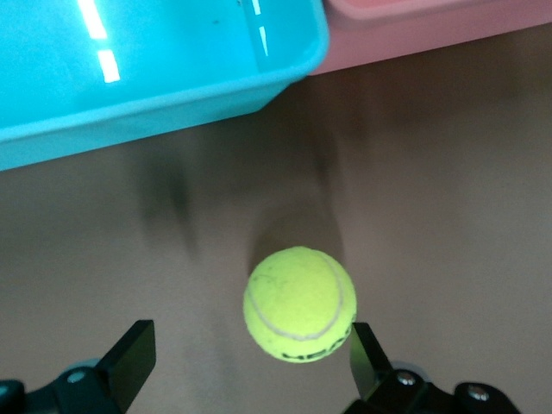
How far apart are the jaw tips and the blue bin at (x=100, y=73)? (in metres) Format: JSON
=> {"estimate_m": 0.178}
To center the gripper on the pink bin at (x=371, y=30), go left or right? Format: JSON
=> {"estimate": "right"}
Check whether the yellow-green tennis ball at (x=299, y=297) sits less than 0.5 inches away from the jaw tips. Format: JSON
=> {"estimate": false}
